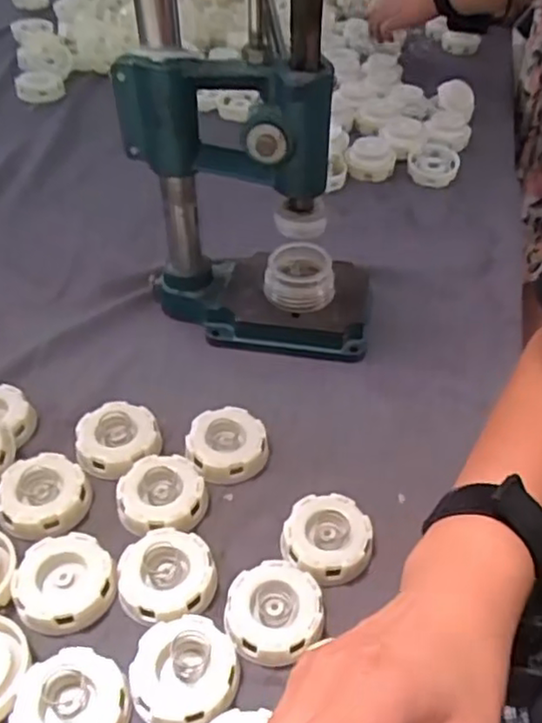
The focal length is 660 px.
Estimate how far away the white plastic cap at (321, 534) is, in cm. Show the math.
Edge pixels: (279, 541), (374, 541)
True span ≈ 6.6 cm
Apparent span = 374 - 279 = 95 px
Depth = focal length × true span / apparent span = 660 × 6.6 / 95 = 45.9 cm
